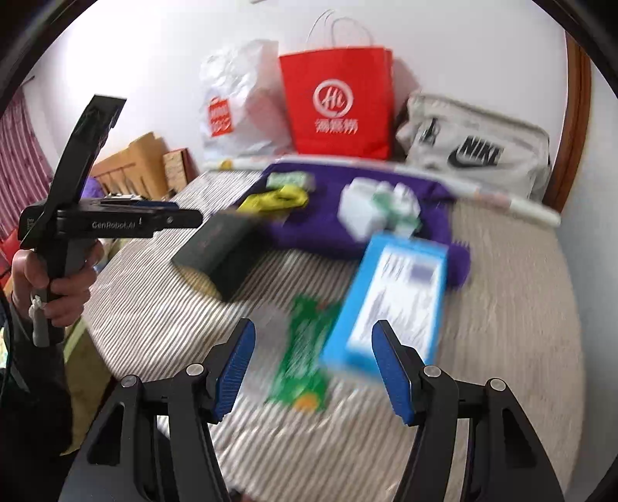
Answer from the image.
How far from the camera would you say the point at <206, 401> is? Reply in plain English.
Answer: The estimated depth of the point at <206, 401> from the camera is 6.2 centimetres.
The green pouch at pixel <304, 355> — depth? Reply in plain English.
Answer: The distance from the camera to the green pouch at pixel <304, 355> is 23.1 centimetres.
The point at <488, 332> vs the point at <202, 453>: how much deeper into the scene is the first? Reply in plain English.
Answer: The point at <488, 332> is more remote from the camera than the point at <202, 453> by 17.8 centimetres.
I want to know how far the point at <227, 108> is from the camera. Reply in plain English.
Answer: The camera is separated from the point at <227, 108> by 44.7 centimetres.
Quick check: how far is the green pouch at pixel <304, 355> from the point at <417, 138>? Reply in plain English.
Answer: The green pouch at pixel <304, 355> and the point at <417, 138> sit about 44.6 centimetres from each other.
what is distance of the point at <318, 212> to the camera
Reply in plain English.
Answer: The image puts the point at <318, 212> at a depth of 39.0 centimetres.
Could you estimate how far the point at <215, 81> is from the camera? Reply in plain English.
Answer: The point at <215, 81> sits 41.8 centimetres from the camera.
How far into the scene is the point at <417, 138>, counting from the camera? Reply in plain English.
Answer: The z-distance from the camera to the point at <417, 138> is 40.4 centimetres.
